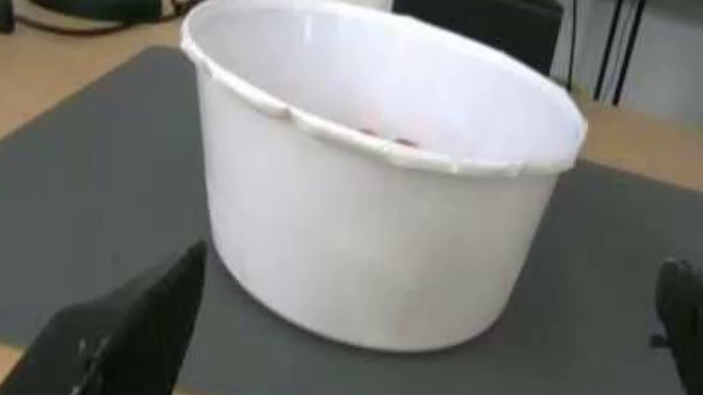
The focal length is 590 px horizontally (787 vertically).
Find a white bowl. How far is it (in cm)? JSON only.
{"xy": [371, 183], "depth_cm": 25.5}
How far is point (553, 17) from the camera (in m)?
0.688
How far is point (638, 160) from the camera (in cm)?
65.9
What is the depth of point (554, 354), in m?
0.342
